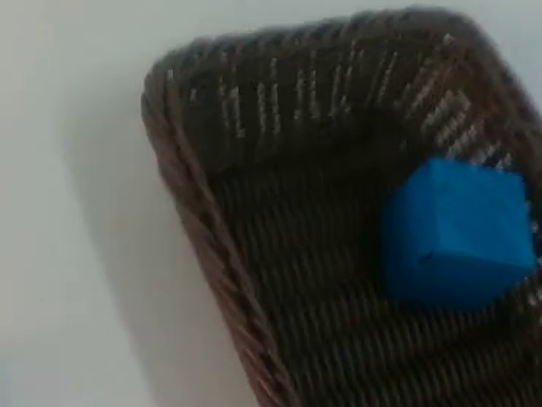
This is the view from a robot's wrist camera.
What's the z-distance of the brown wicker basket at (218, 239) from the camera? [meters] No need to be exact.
0.36 meters

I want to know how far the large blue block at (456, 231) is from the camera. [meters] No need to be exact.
0.40 meters

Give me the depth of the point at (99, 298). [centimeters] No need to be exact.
41 centimeters

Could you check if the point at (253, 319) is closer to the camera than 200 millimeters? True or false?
false

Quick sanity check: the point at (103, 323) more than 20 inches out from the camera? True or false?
false

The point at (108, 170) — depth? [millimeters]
441 millimeters

